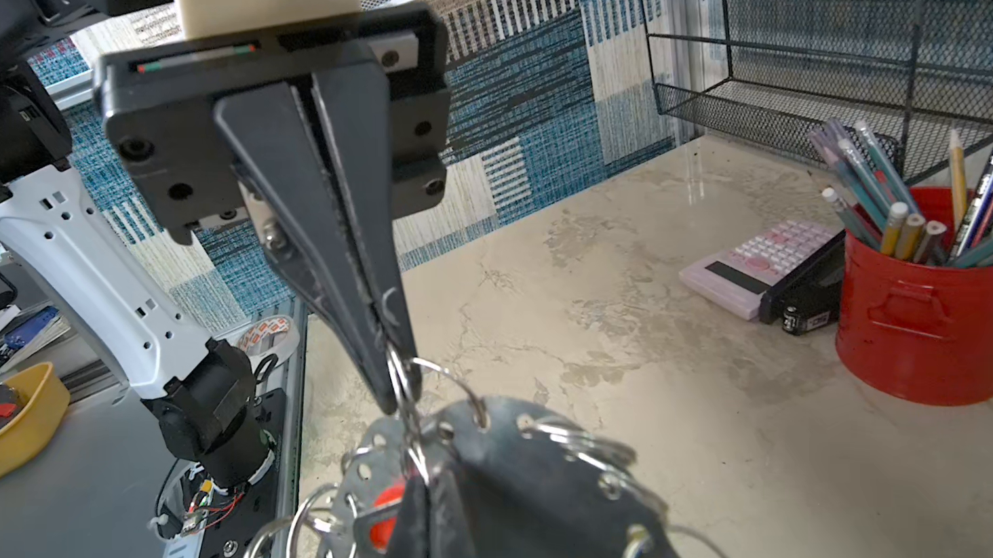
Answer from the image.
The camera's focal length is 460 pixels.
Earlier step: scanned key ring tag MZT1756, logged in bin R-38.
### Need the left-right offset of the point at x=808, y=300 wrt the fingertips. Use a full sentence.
With respect to the gripper tips, the lateral displacement of the point at x=808, y=300 is 13.1 inches right.

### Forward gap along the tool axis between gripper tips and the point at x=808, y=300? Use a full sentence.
Along the gripper's pointing direction, the point at x=808, y=300 lies ahead of the fingertips by 10.5 inches.

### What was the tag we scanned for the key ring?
MZT1756

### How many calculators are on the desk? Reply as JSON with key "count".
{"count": 1}

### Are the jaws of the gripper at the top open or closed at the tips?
Closed on a metal ring

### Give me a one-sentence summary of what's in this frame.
A black robot gripper holds a metal ring by a grey disc with rings around its edge, over a marbled desk with a pink calculator, a red pen bucket and a black mesh rack.

